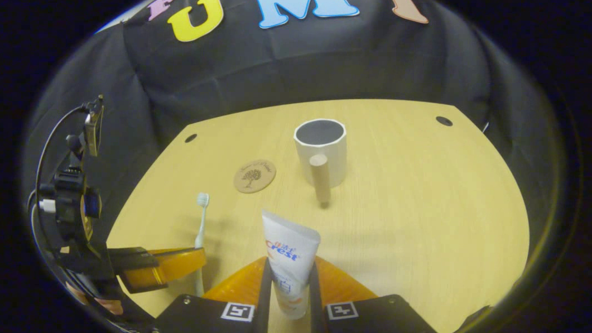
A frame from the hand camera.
> Going from the top of the image toward the bottom, which do you get to later: the white cup or the toothpaste?
the toothpaste
> If a depth cutoff kept only the closer of the toothpaste and the white cup, would the toothpaste be cut out?
no
> If you convert top-origin pixel y to y-up coordinates using y' = height - y, which has the larger y', the toothpaste or the white cup?
the white cup
> To make the toothpaste as far from the camera as the white cup, which way would the toothpaste need to move, away from the camera or toward the camera?
away from the camera
